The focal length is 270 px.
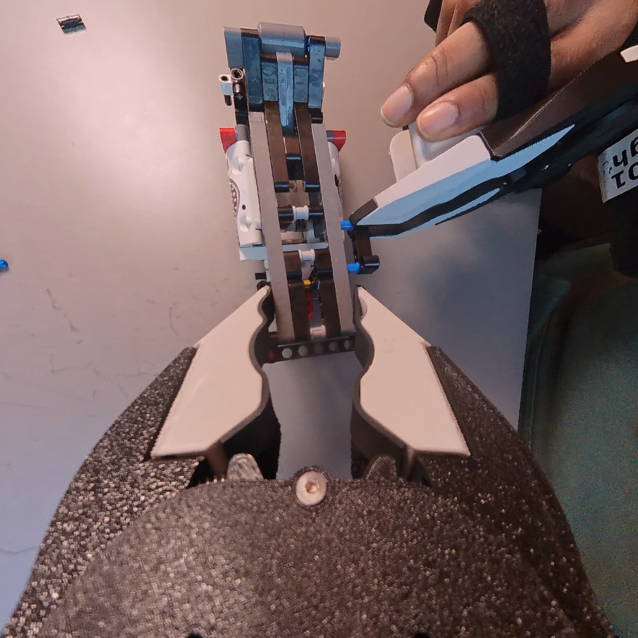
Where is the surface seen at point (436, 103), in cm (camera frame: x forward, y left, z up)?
(11.7, -5.1, 9.4)

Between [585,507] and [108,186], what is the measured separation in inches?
15.35

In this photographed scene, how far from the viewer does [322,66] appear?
0.458ft

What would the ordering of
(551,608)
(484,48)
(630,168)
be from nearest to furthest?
(551,608) < (484,48) < (630,168)

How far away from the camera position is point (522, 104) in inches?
4.51

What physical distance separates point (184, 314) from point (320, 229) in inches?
4.38

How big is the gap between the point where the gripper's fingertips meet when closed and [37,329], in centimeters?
17.5

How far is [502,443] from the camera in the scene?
0.211ft

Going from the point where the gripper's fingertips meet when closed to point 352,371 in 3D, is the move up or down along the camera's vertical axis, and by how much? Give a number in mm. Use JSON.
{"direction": "down", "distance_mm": 54}

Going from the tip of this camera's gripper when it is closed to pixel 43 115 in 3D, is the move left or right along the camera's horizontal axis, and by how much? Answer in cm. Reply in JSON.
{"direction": "left", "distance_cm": 19.2}

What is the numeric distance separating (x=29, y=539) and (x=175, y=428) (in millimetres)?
175

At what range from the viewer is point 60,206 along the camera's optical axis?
0.589ft

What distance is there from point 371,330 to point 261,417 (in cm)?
5.3

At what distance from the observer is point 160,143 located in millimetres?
201

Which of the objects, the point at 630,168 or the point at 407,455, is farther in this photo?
the point at 630,168

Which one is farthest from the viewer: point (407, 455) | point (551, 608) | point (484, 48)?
point (484, 48)

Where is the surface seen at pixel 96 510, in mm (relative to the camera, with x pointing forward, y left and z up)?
(52, 43, -37)

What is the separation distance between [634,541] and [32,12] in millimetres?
533

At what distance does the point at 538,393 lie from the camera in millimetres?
213

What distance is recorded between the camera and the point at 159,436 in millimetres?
65

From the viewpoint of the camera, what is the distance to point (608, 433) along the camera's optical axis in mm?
172

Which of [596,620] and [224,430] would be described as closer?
[596,620]

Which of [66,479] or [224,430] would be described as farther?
[66,479]

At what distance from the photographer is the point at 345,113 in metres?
0.241

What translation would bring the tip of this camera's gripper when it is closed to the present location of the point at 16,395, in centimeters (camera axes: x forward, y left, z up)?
(0.5, 17.8, -5.9)

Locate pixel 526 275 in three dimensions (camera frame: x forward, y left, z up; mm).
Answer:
(253, -196, 41)

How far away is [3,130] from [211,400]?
25.7 centimetres
